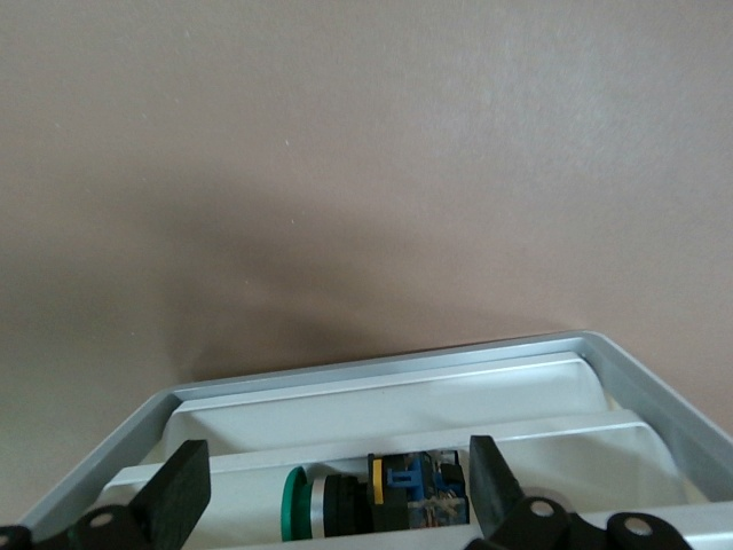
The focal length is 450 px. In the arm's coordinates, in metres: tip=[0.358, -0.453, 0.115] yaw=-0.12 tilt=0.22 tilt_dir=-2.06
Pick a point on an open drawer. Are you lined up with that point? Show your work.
Open drawer: at (378, 391)
Spot straight below the gripper: (369, 322)
Error right in the image ≈ 0.007 m
Error up in the image ≈ -0.036 m
Image right, in the arm's axes = (cos(yaw), sin(yaw)) = (cos(-0.12), sin(-0.12)) = (0.993, -0.120)
Image up, in the arm's axes = (-sin(yaw), cos(yaw)) = (0.120, 0.993)
Move = error right × image right + error up × image up = 0.007 × (0.993, -0.120) + (-0.036) × (0.120, 0.993) = (0.003, -0.037) m
New position = tip + move = (0.358, -0.453) + (0.003, -0.037) = (0.361, -0.490) m
Length of the move = √(0.003² + (-0.037)²) = 0.037 m
Lined up (within 0.02 m)? 0.037 ≥ 0.02, so no
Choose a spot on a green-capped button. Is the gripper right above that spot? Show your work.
Green-capped button: at (367, 502)
Spot straight below the gripper: (369, 322)
Error right in the image ≈ 0.008 m
Error up in the image ≈ -0.032 m
Image right, in the arm's axes = (cos(yaw), sin(yaw)) = (cos(-0.12), sin(-0.12)) = (0.993, -0.120)
Image up, in the arm's axes = (-sin(yaw), cos(yaw)) = (0.120, 0.993)
Move = error right × image right + error up × image up = 0.008 × (0.993, -0.120) + (-0.032) × (0.120, 0.993) = (0.004, -0.033) m
New position = tip + move = (0.358, -0.453) + (0.004, -0.033) = (0.362, -0.486) m
Length of the move = √(0.004² + (-0.033)²) = 0.033 m
Lined up (within 0.02 m)? 0.033 ≥ 0.02, so no
